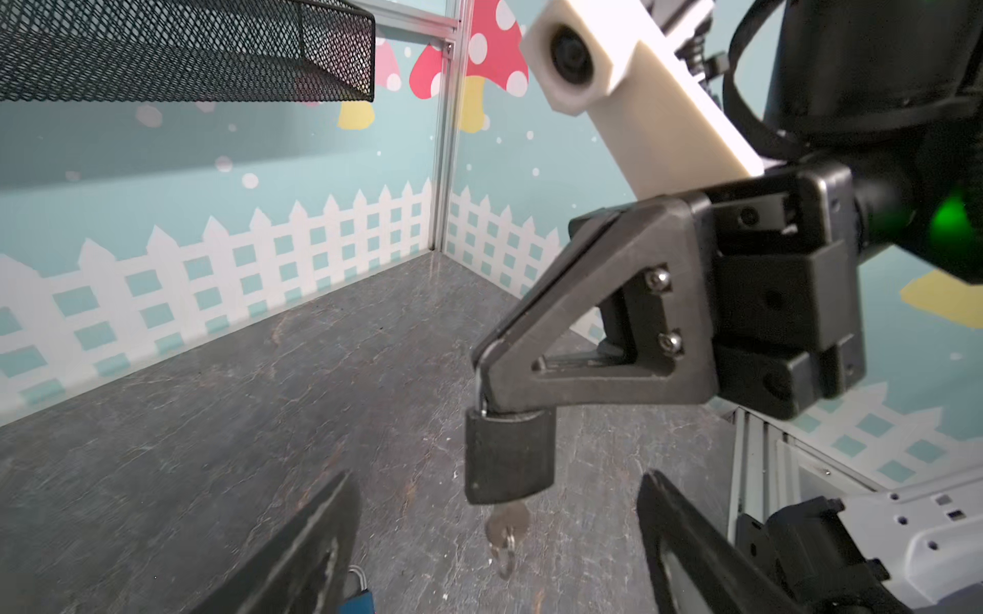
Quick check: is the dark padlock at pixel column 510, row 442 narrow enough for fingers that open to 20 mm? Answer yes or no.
No
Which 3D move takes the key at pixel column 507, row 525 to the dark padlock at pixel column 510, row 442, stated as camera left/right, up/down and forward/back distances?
1 mm right, 28 mm up and 5 mm back
